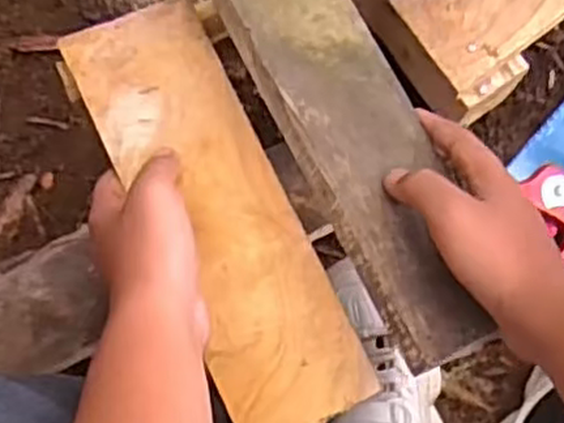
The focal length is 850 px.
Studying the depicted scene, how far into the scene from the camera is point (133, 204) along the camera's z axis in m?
0.47

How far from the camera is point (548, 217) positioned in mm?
723

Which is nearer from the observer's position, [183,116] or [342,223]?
[342,223]

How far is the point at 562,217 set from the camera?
2.358 feet

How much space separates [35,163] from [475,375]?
0.40 meters

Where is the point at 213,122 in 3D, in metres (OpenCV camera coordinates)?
(-0.042, -0.055, 0.543)

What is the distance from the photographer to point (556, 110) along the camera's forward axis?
75.0cm

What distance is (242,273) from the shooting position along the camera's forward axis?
0.52 m

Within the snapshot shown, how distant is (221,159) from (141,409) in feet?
0.67

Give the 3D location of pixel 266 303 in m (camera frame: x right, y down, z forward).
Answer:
(-0.009, 0.056, 0.512)

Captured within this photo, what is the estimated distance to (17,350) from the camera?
1.822 ft

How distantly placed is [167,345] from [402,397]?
0.24 m

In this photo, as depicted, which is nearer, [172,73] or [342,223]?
[342,223]

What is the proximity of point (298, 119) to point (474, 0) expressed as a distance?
0.22 m

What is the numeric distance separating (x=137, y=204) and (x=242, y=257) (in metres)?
0.08

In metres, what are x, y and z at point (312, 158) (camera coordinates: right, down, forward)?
(0.018, -0.029, 0.484)

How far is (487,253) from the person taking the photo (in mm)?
420

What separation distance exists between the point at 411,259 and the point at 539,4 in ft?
0.86

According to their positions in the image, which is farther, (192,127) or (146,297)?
(192,127)

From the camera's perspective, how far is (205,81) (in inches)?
21.53

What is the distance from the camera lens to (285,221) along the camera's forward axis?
52.1 cm
